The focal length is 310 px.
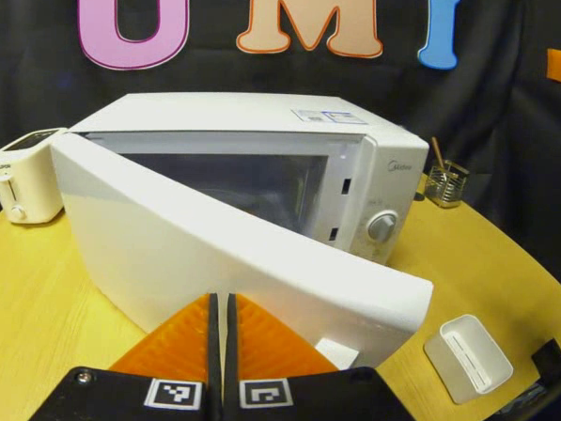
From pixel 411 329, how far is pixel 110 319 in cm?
34.1

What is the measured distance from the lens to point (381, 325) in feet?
0.39

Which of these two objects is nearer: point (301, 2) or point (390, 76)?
point (301, 2)

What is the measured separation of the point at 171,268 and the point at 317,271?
0.09 metres

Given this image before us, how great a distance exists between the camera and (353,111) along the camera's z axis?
368 mm

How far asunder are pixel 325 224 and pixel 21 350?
0.42 m

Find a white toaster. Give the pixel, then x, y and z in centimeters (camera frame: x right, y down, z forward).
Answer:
(26, 176), at (-42.8, -5.3, 37.5)

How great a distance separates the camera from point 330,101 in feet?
1.33

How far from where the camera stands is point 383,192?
31.7 cm

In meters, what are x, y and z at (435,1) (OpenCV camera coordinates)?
(0.446, -0.570, 0.515)

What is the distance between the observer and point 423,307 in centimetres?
11.8

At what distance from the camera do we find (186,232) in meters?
0.15

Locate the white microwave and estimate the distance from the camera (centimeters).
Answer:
[277,153], 28.2 centimeters

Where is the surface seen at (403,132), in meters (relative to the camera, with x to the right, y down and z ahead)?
(0.142, -0.092, 0.308)

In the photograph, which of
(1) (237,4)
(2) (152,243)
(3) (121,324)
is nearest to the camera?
(2) (152,243)

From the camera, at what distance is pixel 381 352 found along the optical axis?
0.13m

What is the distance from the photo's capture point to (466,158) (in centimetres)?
78.5

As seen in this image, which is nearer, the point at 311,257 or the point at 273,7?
the point at 311,257

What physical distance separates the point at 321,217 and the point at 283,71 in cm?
39.7

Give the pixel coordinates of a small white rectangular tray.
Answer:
(466, 359)
